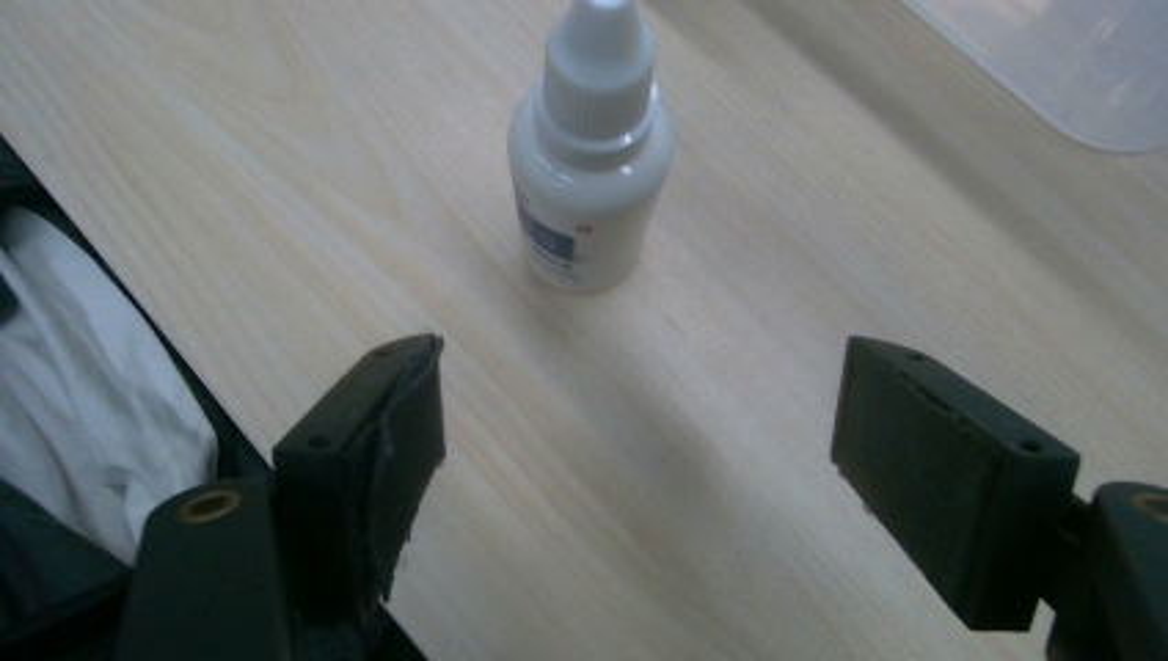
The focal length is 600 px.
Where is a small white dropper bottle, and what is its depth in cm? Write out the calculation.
Pixel: (593, 166)
Edge pixels: (508, 145), (670, 145)
Apparent size = 670 - 508 = 162 px
Real size ~ 2.9 cm
Distance = focal length * real size / apparent size = 600 * 2.9 / 162 = 10.7 cm
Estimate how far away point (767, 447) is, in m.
0.146
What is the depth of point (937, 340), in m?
0.154
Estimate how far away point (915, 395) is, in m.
0.079
